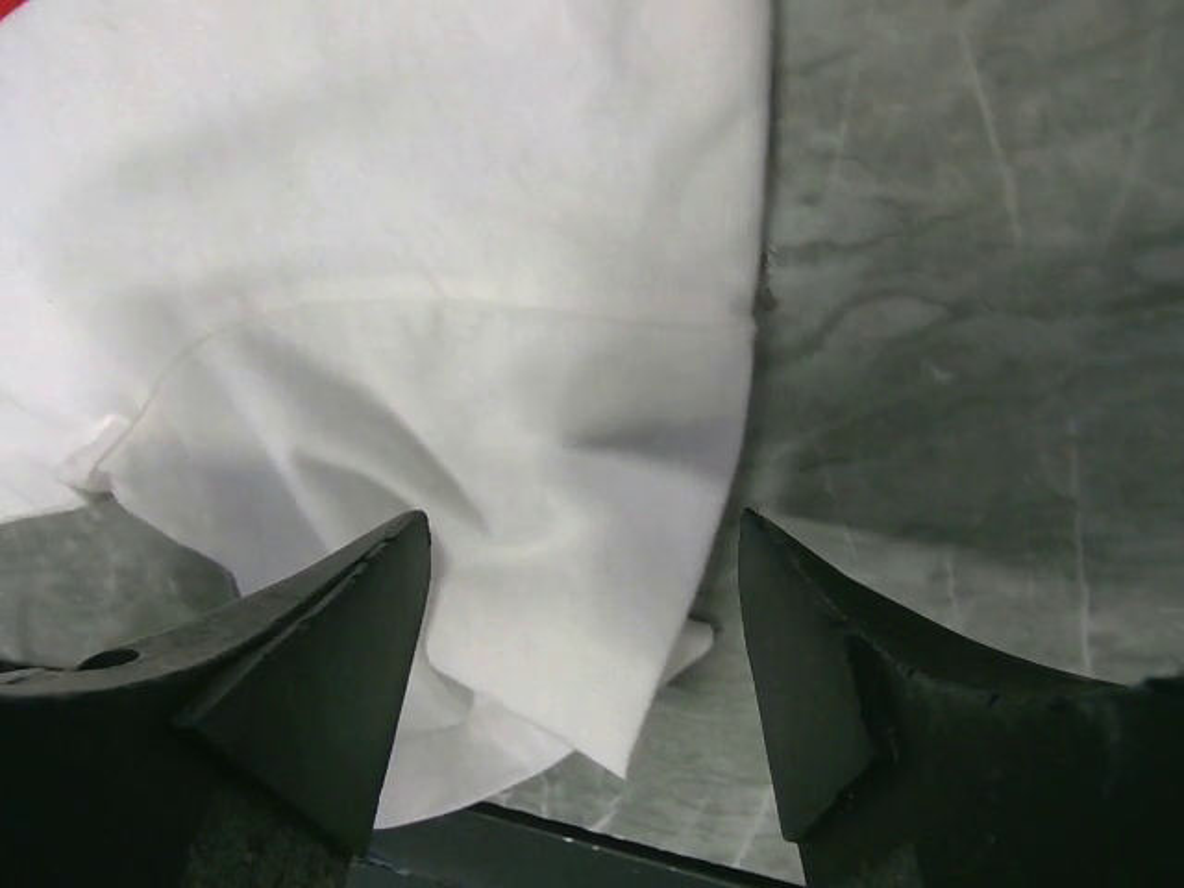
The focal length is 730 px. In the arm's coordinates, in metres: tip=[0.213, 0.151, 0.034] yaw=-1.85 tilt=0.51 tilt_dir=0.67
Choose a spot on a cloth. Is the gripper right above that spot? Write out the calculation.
Cloth: pixel (352, 263)
Where the gripper would land: (621, 477)
Gap right in the picture ≈ -0.070 m
Gap up in the picture ≈ 0.039 m
Picture right, in the arm's axes = (cos(yaw), sin(yaw)) = (cos(-1.85), sin(-1.85)) = (-0.276, -0.961)
Picture up, in the arm's axes = (-sin(yaw), cos(yaw)) = (0.961, -0.276)
Move = gap right × picture right + gap up × picture up = -0.070 × (-0.276, -0.961) + 0.039 × (0.961, -0.276) = (0.057, 0.057) m
New position = tip + move = (0.213, 0.151) + (0.057, 0.057) = (0.270, 0.208) m
Distance to move = √(0.057² + 0.057²) = 0.081 m
Lined up (within 0.02 m)? 0.081 ≥ 0.02, so no
